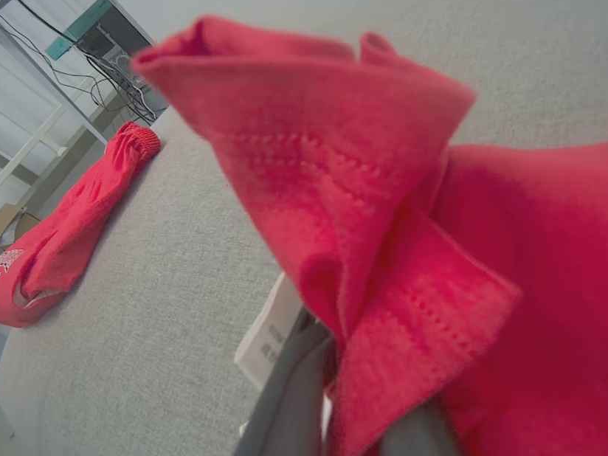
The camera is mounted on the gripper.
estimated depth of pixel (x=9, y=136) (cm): 152.2
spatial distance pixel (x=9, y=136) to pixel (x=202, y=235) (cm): 172.6
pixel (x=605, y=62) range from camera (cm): 13.6
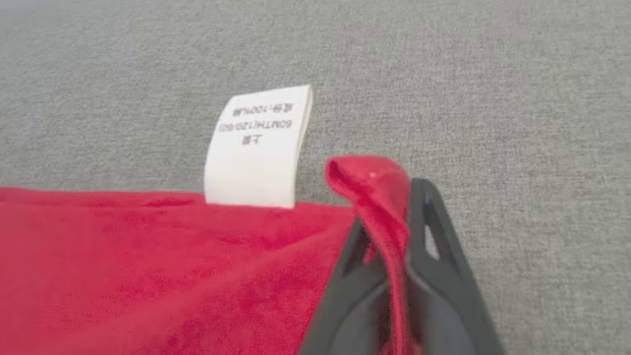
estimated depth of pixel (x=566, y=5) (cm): 19.7
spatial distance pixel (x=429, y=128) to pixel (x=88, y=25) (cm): 23.0
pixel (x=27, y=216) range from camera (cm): 18.8
